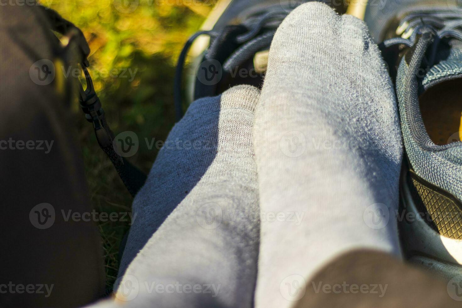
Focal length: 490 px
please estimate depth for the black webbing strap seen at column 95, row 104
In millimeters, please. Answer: about 334 mm
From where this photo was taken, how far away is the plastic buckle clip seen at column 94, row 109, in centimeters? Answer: about 33.4 cm
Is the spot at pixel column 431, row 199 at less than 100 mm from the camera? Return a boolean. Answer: false
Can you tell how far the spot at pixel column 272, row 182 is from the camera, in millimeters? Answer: about 277 mm
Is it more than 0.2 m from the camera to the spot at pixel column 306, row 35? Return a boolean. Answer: true
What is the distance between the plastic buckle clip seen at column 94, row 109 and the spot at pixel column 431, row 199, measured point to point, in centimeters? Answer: about 24.6 cm
